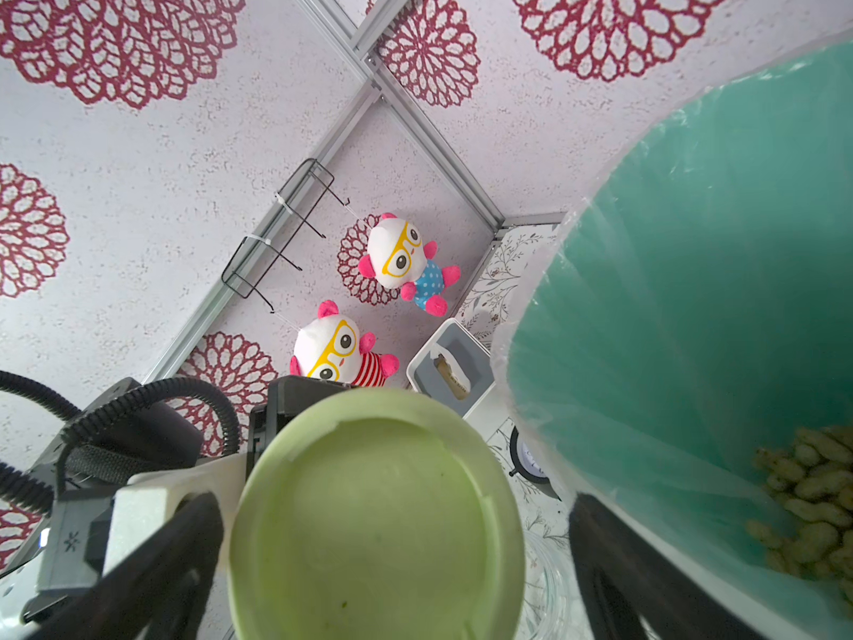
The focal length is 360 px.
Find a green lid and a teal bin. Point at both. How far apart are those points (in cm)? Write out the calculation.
Green lid: pixel (377, 545), depth ≈ 9.2 cm
Teal bin: pixel (715, 323), depth ≈ 23.9 cm
Difference across the image ≈ 22.4 cm
Depth difference = 23.9 − 9.2 = 14.7 cm
Distance = √(difference across the image² + depth difference²) = √(22.4² + 14.7²) = 26.8 cm
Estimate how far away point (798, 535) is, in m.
0.23
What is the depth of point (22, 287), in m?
0.49
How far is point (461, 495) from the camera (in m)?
0.09
